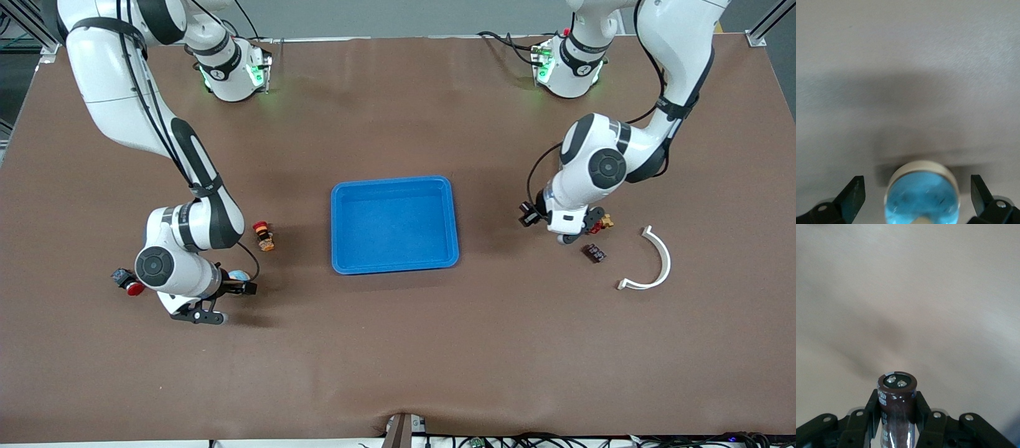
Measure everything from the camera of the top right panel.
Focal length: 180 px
Report fingertip-to-blue bell seen at 921,195 range.
A: 4 centimetres
B: 2 centimetres
A
